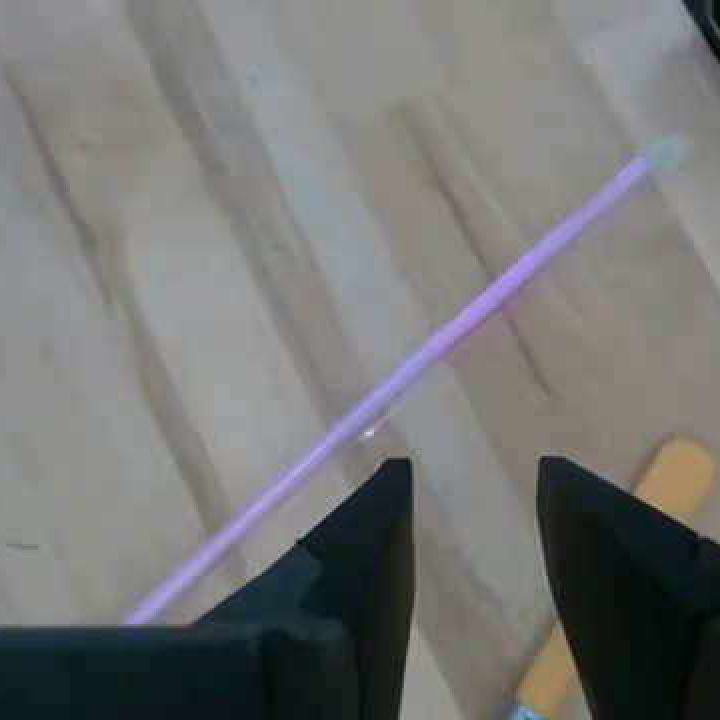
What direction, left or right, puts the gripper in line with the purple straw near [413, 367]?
left
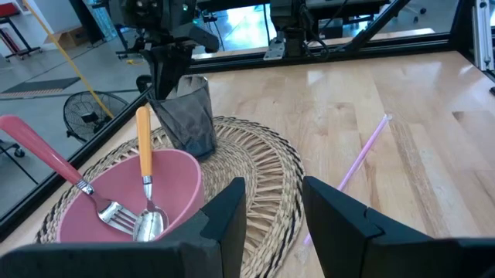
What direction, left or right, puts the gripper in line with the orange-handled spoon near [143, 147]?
left
